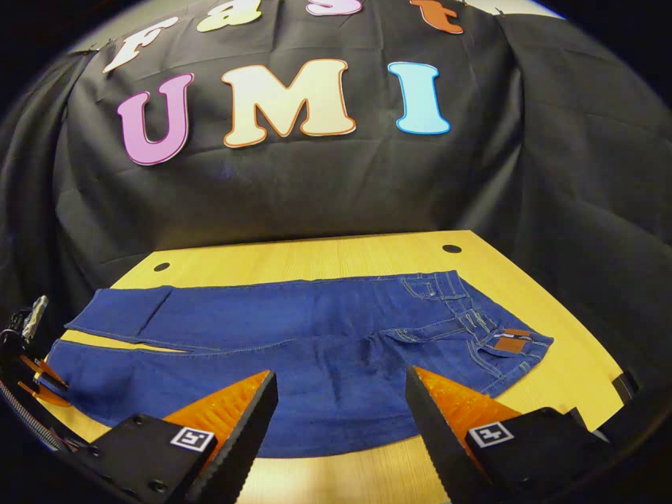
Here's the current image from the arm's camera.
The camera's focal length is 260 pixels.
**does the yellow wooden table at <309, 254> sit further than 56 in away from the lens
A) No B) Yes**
A)

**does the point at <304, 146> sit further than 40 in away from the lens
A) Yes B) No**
B)

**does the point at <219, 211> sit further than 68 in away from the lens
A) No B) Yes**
A)

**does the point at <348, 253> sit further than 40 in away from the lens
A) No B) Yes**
A)

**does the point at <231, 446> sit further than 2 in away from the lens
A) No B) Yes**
B)

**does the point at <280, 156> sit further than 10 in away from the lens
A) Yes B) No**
A)

